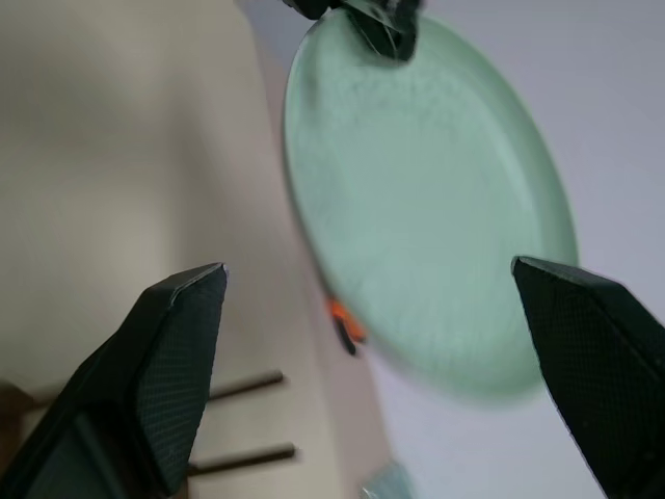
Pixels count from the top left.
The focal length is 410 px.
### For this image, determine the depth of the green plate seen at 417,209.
8.1 inches

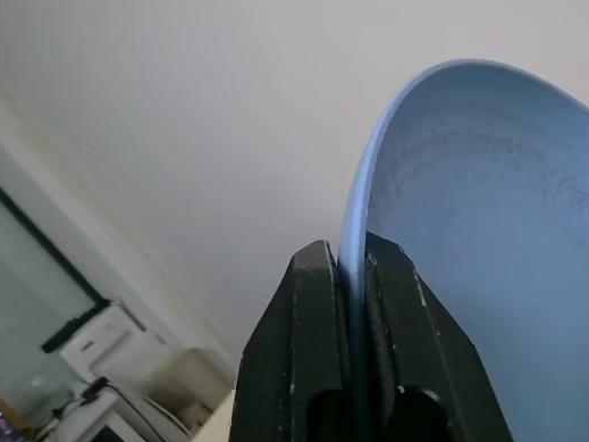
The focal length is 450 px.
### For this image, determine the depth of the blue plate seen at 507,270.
6.2 inches

